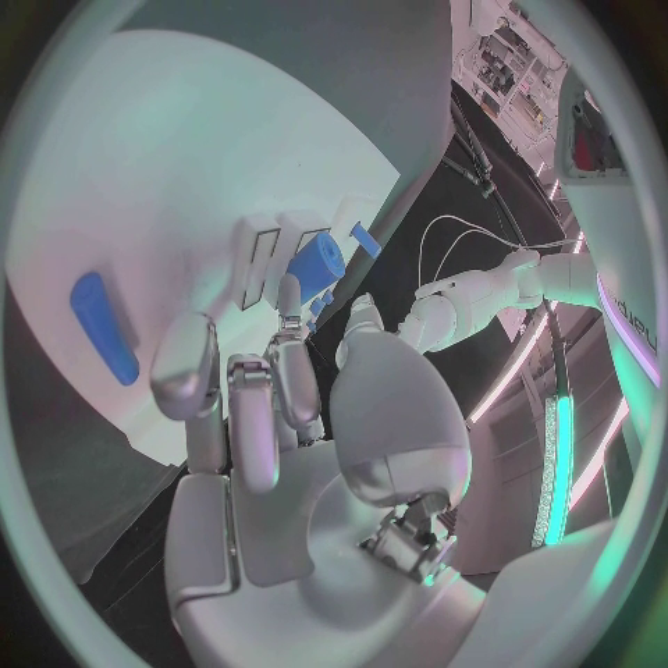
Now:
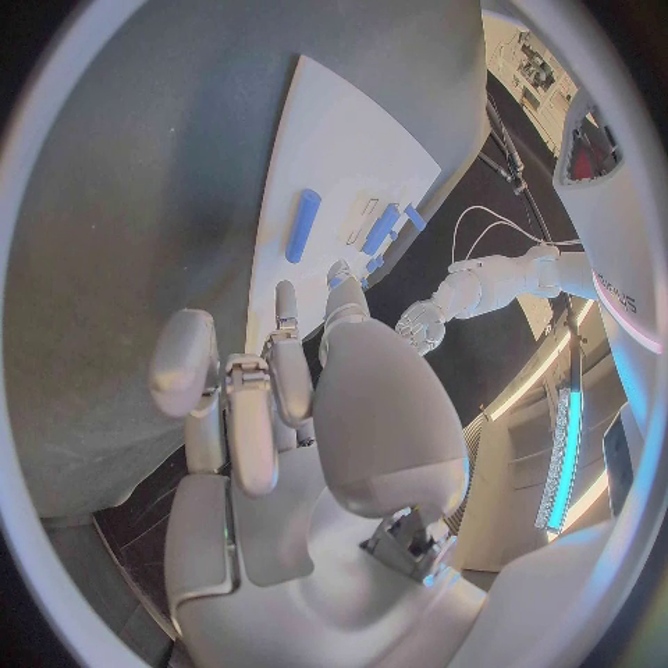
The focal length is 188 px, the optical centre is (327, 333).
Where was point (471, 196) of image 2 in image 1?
[432, 209]
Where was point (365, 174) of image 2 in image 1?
[234, 195]
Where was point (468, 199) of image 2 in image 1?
[429, 212]
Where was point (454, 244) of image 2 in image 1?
[420, 264]
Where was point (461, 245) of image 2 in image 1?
[428, 264]
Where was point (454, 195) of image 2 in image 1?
[416, 209]
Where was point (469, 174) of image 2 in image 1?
[432, 184]
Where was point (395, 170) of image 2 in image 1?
[314, 177]
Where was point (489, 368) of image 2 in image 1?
[465, 382]
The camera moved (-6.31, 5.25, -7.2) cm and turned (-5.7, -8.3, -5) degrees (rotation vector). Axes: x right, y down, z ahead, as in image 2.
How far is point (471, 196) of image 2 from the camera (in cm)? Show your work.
Same point in image 1: (432, 209)
Lens distortion: too large to triangulate
Depth by eye ≈ 53.4 cm
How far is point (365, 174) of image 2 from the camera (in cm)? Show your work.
Same point in image 1: (234, 195)
Lens distortion: too large to triangulate
Depth by eye ≈ 14.6 cm
